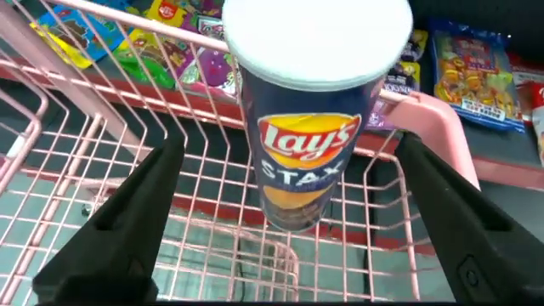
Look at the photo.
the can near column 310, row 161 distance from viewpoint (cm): 14
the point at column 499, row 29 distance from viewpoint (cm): 57
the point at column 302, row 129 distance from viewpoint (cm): 12
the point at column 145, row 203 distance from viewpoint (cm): 9
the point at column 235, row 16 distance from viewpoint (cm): 10
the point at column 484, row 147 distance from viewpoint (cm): 46
